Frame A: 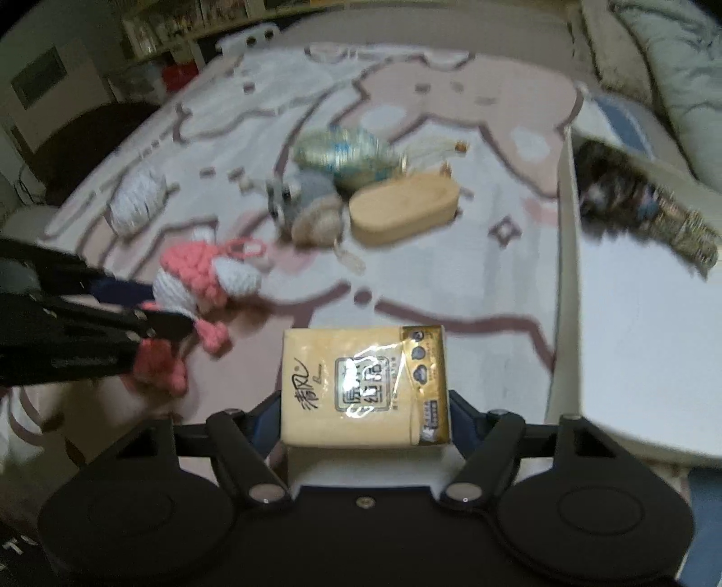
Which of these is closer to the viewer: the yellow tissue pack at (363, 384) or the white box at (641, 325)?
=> The yellow tissue pack.
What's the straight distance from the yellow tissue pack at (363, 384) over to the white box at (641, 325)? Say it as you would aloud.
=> Twenty-two centimetres.
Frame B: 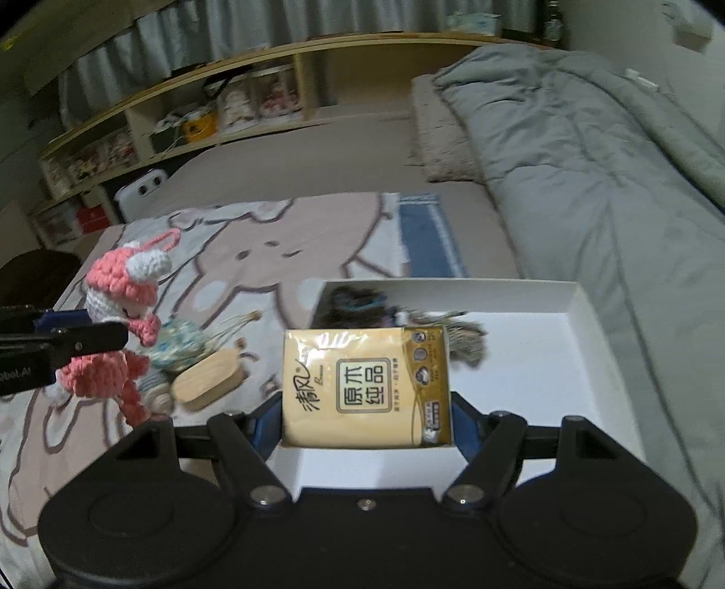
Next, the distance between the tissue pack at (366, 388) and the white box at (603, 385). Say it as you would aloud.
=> Thirty centimetres.
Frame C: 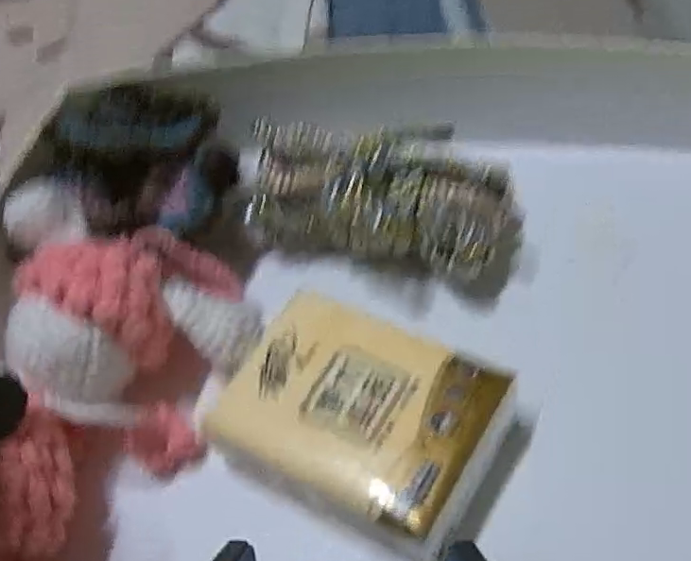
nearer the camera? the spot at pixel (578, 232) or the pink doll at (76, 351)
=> The pink doll at (76, 351).
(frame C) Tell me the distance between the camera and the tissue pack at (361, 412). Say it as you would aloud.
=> Nineteen centimetres.
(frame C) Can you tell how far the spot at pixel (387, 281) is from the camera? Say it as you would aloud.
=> Twenty-four centimetres.
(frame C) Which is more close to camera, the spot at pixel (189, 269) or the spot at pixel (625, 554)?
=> The spot at pixel (625, 554).
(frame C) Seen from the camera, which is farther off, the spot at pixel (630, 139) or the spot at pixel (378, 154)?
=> The spot at pixel (630, 139).
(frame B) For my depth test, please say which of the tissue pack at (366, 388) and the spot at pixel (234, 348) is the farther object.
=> The spot at pixel (234, 348).
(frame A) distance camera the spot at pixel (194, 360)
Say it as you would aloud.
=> Twenty-one centimetres.
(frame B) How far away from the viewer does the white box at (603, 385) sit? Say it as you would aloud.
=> Twenty-nine centimetres.
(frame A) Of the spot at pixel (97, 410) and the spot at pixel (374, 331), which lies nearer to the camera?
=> The spot at pixel (374, 331).
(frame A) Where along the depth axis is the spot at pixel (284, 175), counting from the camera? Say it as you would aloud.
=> Thirty centimetres.
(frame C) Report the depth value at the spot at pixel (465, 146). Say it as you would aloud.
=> Twenty-eight centimetres.
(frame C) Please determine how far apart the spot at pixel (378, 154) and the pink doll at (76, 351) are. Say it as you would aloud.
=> Eleven centimetres.
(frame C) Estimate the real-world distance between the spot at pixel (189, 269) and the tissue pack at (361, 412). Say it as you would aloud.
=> Eight centimetres.
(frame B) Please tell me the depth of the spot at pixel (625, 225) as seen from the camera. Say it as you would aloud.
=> Thirty-three centimetres.
